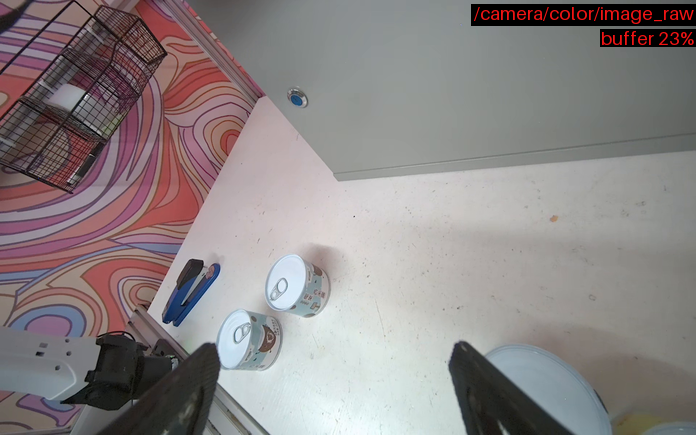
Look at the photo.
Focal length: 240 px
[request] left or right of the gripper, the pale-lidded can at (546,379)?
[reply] right
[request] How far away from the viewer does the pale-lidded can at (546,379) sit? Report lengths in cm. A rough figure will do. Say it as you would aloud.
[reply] seventeen centimetres
